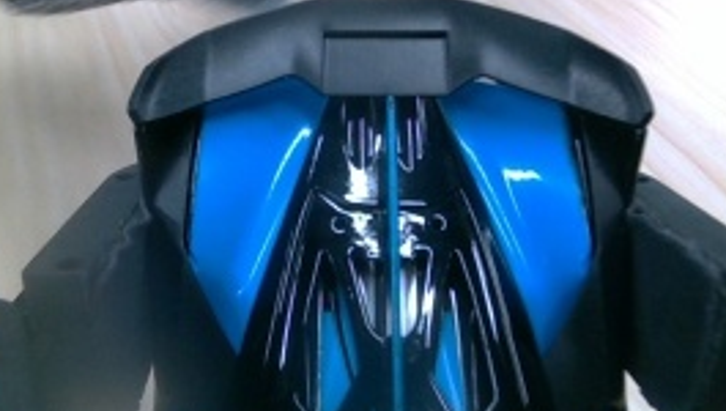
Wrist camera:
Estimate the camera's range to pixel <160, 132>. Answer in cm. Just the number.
7.5

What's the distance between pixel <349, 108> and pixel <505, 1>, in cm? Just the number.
23.4

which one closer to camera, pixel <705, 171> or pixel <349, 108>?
pixel <349, 108>

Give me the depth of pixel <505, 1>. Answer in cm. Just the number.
28.3

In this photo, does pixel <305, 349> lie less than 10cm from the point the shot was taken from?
yep

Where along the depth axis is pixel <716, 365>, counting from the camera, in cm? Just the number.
6.8

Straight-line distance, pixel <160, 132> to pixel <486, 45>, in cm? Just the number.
4.4

